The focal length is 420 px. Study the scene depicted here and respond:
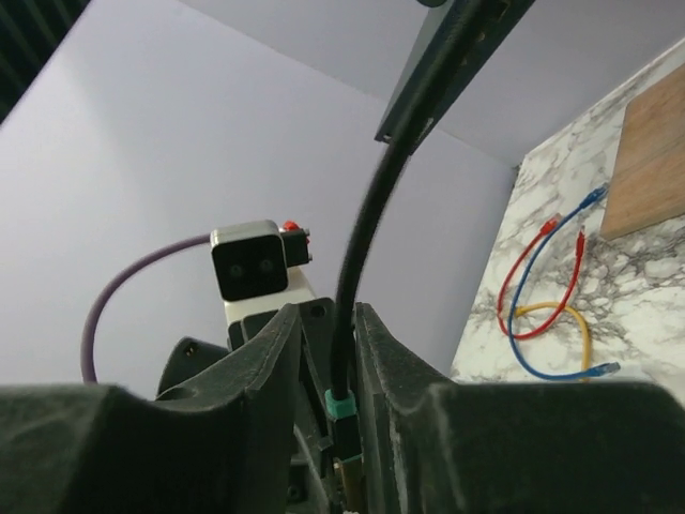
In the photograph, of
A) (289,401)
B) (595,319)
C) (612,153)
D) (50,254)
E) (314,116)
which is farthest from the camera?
(314,116)

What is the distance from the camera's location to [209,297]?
29.41 inches

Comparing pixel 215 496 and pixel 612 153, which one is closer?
pixel 215 496

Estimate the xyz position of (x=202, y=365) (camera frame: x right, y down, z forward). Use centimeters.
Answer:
(-10.2, 7.6, 30.0)

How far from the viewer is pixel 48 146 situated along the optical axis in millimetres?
754

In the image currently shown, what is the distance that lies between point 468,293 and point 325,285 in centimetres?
28.7

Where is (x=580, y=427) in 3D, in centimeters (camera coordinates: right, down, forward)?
(1.8, 1.3, 3.2)

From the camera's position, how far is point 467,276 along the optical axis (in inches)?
33.43

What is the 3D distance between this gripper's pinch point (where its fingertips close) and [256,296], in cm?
12.2

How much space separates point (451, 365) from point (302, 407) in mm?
666

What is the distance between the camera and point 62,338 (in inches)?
27.07

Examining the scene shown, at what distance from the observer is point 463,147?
3.019 feet

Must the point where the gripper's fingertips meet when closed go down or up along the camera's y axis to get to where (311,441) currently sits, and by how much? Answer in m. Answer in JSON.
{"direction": "down", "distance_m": 0.053}

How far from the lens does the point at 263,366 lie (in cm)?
9.1

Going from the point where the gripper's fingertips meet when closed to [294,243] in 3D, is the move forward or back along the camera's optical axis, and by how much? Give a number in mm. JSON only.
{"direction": "forward", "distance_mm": 109}

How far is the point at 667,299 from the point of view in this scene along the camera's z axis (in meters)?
0.392

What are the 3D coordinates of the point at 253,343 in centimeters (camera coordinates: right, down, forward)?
(-2.3, 2.1, 10.6)

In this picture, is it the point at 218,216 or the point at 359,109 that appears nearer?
the point at 218,216

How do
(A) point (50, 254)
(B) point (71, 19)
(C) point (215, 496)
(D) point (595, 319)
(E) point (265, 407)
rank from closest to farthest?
(C) point (215, 496)
(E) point (265, 407)
(D) point (595, 319)
(A) point (50, 254)
(B) point (71, 19)

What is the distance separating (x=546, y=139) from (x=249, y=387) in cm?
88.6

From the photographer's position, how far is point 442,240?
0.858 m

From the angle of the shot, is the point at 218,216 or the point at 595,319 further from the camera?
the point at 218,216

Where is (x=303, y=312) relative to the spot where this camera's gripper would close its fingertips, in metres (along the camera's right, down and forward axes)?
(-0.017, 0.010, 0.084)

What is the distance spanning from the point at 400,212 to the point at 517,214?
221 mm

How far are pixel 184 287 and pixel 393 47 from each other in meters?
0.570

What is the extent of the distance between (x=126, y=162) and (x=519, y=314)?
728 millimetres

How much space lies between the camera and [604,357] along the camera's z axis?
0.432 meters
